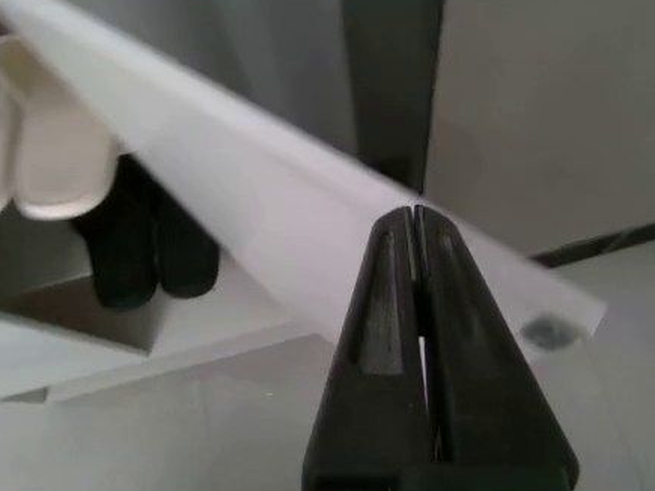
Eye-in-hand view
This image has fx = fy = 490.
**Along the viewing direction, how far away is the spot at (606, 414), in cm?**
92.0 centimeters or so.

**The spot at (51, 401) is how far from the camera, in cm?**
The depth is 104.7 centimeters.

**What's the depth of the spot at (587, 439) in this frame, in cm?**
Somewhere near 91.2 centimeters.

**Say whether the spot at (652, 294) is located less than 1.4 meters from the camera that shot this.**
yes

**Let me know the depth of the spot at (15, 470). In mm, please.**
I'd say 993 millimeters.

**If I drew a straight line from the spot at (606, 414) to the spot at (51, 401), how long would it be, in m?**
Somewhere around 1.119 meters.

